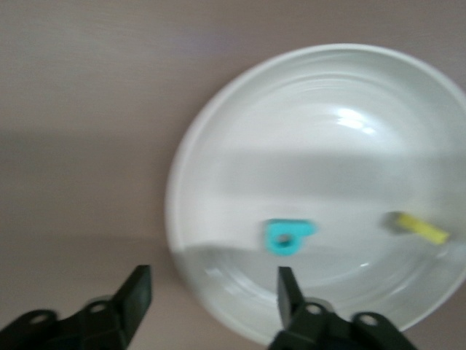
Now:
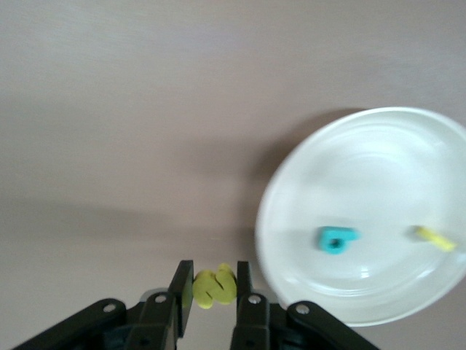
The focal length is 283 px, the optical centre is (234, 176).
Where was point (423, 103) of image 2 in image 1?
[383, 44]
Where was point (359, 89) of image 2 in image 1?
[290, 32]
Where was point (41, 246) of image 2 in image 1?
out of view
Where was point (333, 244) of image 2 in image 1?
[282, 242]
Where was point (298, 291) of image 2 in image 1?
[241, 304]
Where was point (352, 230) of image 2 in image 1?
[306, 221]
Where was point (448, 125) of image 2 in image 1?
[416, 66]
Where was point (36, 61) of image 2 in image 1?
out of view
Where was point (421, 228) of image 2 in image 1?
[402, 215]
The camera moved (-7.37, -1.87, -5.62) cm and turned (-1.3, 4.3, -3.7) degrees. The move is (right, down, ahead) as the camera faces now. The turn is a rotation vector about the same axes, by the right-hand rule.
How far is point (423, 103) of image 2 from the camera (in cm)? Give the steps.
Same point in image 1: (383, 44)
Lens distortion: small
Corrected for the turn = (383, 44) rotated by (1.3, -4.3, 3.7) degrees = (366, 50)
Disparity in x = 366 - 423 = -57 px
Pixels from centre = 366 - 234 = 132 px
Depth = (focal length · move right - pixels from centre · move ahead) / disparity = (283 · (-7.37) - 132 · (-5.62)) / (-57) = (-2085.71 - (-741.84)) / (-57) = -1343.87 / (-57) = 23.6 cm
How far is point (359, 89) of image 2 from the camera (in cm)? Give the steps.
Same point in image 1: (290, 32)
Lens distortion: small
Corrected for the turn = (290, 32) rotated by (1.3, -4.3, 3.7) degrees = (278, 29)
Disparity in x = 278 - 359 = -81 px
Pixels from centre = 278 - 234 = 44 px
Depth = (focal length · move right - pixels from centre · move ahead) / disparity = (283 · (-7.37) - 44 · (-5.62)) / (-81) = (-2085.71 - (-247.28)) / (-81) = -1838.43 / (-81) = 22.7 cm
